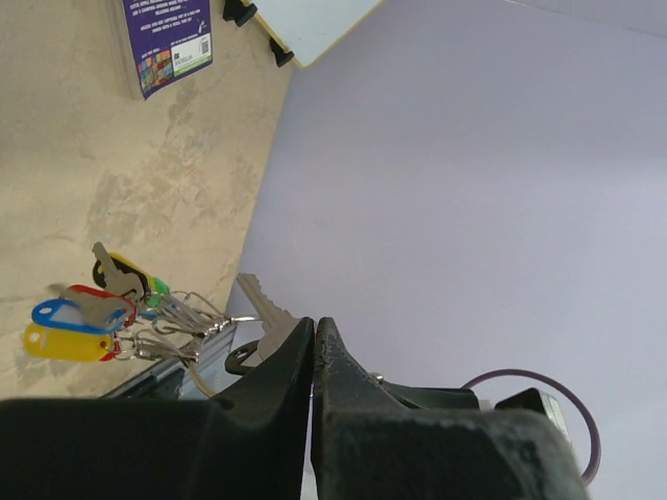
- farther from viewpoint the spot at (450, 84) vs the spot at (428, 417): The spot at (450, 84).
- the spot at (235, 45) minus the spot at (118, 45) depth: 17.6 cm.
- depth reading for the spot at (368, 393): 7.7 cm.
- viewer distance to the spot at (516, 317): 74.3 cm.
